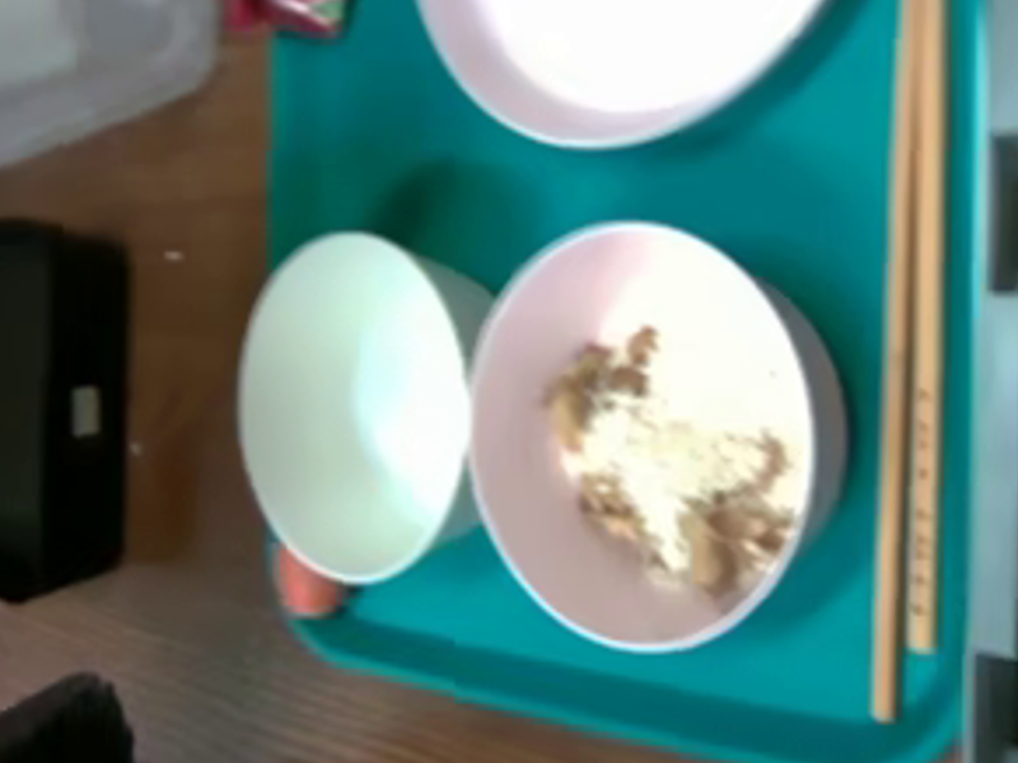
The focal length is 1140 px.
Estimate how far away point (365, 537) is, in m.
0.41
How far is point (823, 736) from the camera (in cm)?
33.0
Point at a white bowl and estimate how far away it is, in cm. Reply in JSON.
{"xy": [365, 316], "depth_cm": 42.6}
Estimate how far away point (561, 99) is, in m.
0.39
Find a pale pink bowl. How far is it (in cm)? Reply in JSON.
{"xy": [620, 278], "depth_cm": 35.0}
